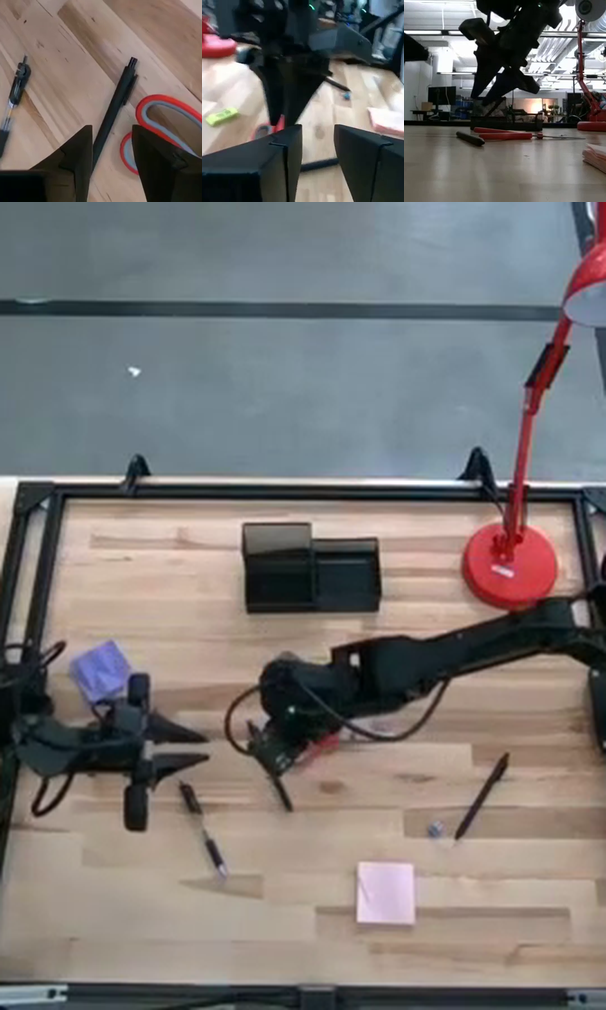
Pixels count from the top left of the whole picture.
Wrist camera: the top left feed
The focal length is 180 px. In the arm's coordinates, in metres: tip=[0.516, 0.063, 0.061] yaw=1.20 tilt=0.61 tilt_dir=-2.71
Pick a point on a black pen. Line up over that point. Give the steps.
Black pen: at (119, 104)
Spot straight below the gripper: (139, 125)
Error right in the picture: about -0.016 m
Error up in the picture: about 0.019 m
Picture right, in the arm's axes = (cos(yaw), sin(yaw)) = (cos(1.20), sin(1.20)) = (0.362, 0.932)
Picture up, in the arm's axes = (-sin(yaw), cos(yaw)) = (-0.932, 0.362)
Move = error right * picture right + error up * picture up = -0.016 * (0.362, 0.932) + 0.019 * (-0.932, 0.362) = (-0.024, -0.008) m
Goal = tip + move = (0.516, 0.063) + (-0.024, -0.008) = (0.492, 0.055) m
Distance to move = sqrt((-0.024)^2 + (-0.008)^2) = 0.025 m
Lined up to begin with (within 0.02 m)? 0.025 >= 0.02, so no
